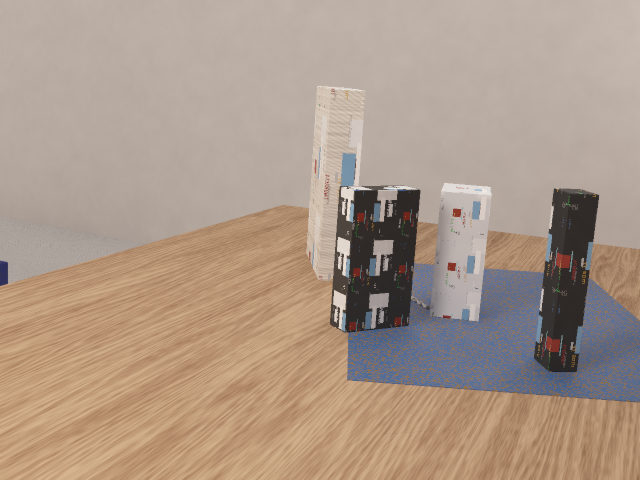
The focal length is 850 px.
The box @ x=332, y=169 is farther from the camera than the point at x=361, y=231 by 0.25 metres.
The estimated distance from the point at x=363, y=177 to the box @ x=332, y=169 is 3.52 metres.
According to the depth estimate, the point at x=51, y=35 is 5.72 metres from the camera.
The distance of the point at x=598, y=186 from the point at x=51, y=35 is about 3.68 metres.
